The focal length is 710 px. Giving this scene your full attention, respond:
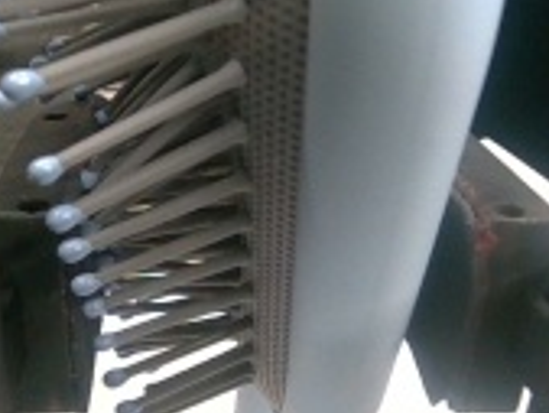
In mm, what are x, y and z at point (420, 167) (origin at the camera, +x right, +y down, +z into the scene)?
(14, -4, 70)

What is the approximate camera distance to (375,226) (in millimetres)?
74

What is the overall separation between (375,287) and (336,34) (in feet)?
0.10

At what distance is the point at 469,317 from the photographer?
8.9cm

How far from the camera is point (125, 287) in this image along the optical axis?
0.09 meters

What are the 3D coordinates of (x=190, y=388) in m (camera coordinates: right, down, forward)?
(-0.012, 0.025, 0.095)

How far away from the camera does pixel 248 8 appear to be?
6.9 cm

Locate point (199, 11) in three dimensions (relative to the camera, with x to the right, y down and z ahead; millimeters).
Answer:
(-8, -20, 71)

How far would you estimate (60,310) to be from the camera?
0.272ft

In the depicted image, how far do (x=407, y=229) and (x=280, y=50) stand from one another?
23 millimetres

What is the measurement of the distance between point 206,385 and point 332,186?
39 millimetres

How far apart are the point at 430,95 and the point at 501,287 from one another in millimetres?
33

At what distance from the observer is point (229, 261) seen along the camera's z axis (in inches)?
3.42

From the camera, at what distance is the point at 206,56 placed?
3.03 inches

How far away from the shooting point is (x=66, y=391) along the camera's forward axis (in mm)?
87

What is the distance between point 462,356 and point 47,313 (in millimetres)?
52

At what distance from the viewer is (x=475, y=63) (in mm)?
66

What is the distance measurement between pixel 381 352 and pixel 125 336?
33mm
